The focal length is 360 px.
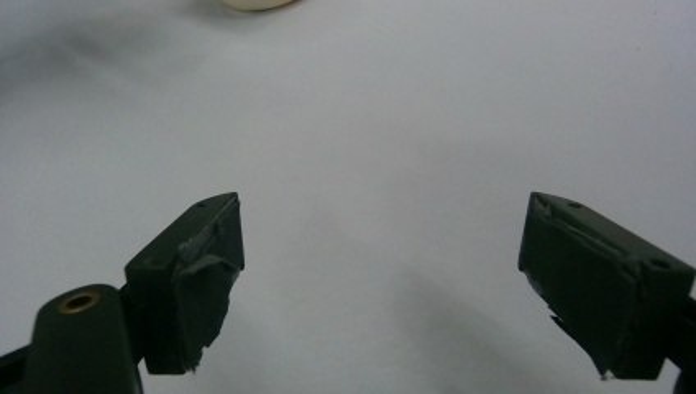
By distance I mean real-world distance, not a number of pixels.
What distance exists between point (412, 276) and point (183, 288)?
0.331 feet

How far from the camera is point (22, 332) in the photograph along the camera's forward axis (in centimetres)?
16.5

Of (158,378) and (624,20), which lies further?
(624,20)

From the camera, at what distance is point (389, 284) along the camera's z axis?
0.488ft

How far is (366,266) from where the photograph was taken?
155 millimetres

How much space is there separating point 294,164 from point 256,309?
0.079 meters

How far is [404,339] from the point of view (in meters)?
0.136

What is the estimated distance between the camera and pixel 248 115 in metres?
0.226

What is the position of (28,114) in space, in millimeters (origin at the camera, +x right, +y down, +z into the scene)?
(-242, -63, 270)

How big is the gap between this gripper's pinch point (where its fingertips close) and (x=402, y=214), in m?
0.057

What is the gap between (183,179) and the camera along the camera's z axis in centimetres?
20.4

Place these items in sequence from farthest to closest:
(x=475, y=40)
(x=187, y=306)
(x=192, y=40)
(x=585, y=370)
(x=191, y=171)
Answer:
1. (x=192, y=40)
2. (x=475, y=40)
3. (x=191, y=171)
4. (x=585, y=370)
5. (x=187, y=306)

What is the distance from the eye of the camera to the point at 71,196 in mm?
212

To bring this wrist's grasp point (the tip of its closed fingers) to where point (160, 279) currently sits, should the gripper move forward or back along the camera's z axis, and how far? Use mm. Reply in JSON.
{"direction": "back", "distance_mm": 47}

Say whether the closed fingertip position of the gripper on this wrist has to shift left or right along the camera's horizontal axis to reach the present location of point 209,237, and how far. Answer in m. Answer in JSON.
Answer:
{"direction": "left", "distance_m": 0.041}

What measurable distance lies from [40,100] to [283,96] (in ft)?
0.674

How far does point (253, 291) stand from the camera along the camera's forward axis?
0.157m

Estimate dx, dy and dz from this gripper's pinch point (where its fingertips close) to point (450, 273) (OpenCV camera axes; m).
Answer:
(0.034, 0.025, 0.035)

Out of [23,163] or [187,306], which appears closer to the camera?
[187,306]

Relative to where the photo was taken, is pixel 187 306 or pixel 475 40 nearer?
pixel 187 306

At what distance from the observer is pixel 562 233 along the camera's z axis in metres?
0.078

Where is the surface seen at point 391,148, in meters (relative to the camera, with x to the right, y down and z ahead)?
(0.023, -0.026, 0.191)

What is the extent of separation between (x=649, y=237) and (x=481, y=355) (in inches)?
3.31

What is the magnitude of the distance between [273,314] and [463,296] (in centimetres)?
7.8

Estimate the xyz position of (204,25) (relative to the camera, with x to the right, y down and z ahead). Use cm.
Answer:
(-12.3, -14.7, 30.4)

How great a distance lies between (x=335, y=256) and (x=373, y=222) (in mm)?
24

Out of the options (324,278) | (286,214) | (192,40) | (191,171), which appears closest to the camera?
(324,278)
